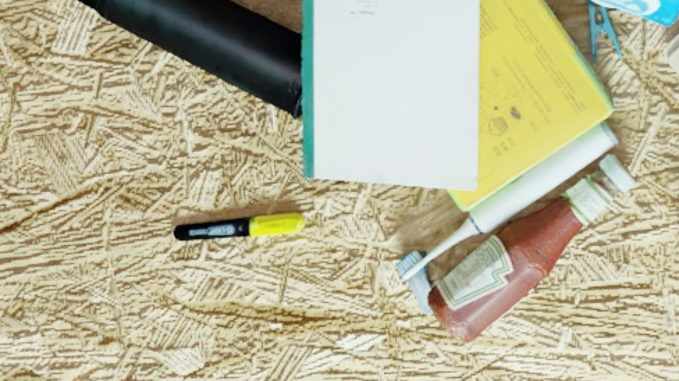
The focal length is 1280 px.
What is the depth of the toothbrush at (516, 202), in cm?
110.2
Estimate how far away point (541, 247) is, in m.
1.067
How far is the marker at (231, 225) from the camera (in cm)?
115.8
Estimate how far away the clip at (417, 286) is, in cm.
113.5
